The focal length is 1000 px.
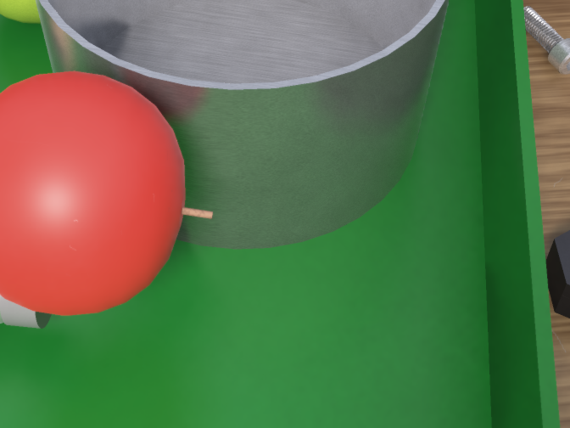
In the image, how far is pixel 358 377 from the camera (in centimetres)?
38.6

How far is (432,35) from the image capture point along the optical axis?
0.384 m

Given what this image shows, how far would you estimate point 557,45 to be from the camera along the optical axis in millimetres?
492

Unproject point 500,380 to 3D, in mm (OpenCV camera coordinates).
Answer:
(78, 60, 365)

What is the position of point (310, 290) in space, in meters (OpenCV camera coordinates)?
(0.011, 0.031, 0.410)

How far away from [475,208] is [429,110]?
0.061 m

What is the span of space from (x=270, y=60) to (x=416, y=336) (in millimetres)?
165

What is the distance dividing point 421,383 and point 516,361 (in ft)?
0.174

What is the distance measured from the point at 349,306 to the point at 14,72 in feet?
0.677

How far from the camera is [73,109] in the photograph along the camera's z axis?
0.998 ft

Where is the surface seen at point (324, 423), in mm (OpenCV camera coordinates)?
(15, 78, 373)

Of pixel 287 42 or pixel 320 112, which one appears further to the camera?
pixel 287 42

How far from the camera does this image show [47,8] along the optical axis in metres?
0.371

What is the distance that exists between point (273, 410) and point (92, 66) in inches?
5.66

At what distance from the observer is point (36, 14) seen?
48.1 centimetres

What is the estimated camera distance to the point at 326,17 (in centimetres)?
51.2

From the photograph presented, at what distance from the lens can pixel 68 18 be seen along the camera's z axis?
17.68 inches

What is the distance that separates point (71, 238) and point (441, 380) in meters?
0.162

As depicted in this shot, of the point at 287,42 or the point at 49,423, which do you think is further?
the point at 287,42

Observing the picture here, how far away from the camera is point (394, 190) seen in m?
0.445
